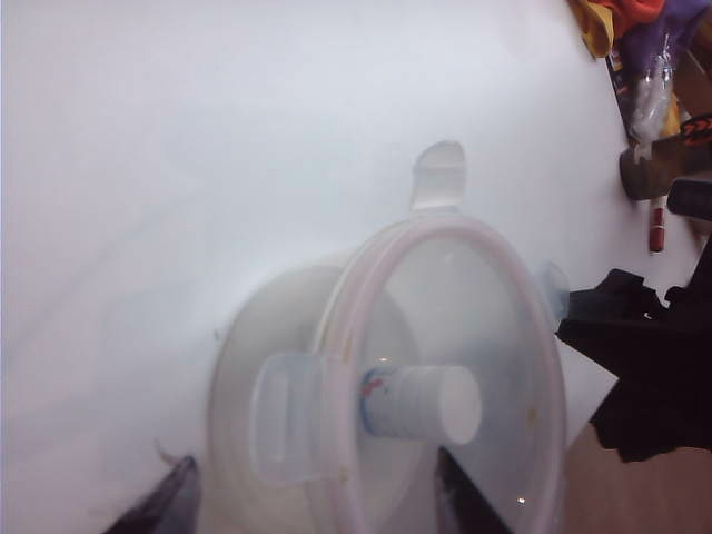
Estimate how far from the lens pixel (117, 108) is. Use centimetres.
20
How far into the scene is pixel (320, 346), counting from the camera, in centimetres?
16
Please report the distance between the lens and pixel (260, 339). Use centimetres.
23
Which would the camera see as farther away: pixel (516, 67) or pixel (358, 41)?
pixel (516, 67)
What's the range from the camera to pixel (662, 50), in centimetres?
68
